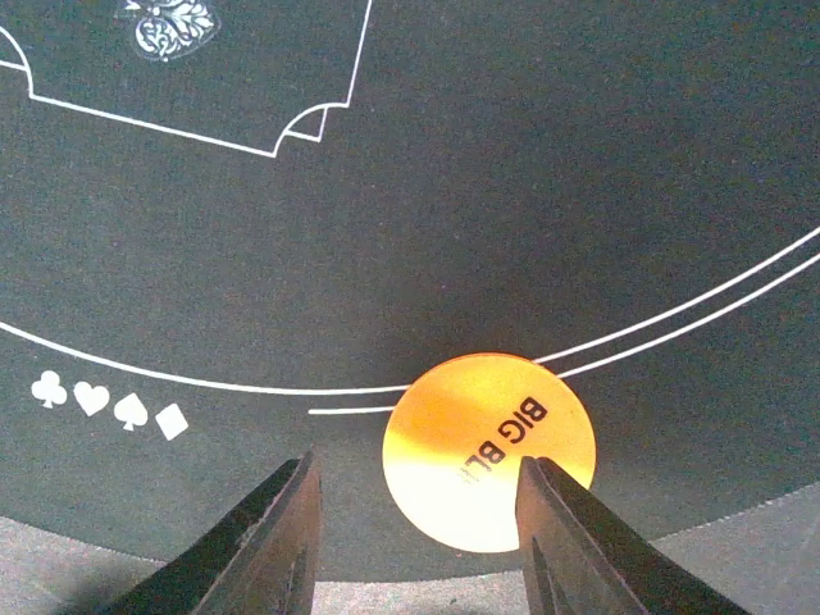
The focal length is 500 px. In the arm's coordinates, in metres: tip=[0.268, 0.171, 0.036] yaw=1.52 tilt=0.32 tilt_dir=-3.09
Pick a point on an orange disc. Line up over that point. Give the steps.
Orange disc: at (488, 452)
Going straight down, the gripper lands at: (421, 443)
Gap right in the picture ≈ 0.015 m
Gap up in the picture ≈ -0.002 m
Picture right, in the arm's axes = (cos(yaw), sin(yaw)) = (cos(1.52), sin(1.52)) = (0.051, 0.999)
Picture up, in the arm's axes = (-sin(yaw), cos(yaw)) = (-0.999, 0.051)
Move = gap right * picture right + gap up * picture up = 0.015 * (0.051, 0.999) + (-0.002) * (-0.999, 0.051) = (0.003, 0.015) m
New position = tip + move = (0.268, 0.171) + (0.003, 0.015) = (0.271, 0.186) m
Length of the move = sqrt(0.003^2 + 0.015^2) = 0.015 m
Lined up before moving (within 0.02 m)? 0.015 < 0.02, so yes
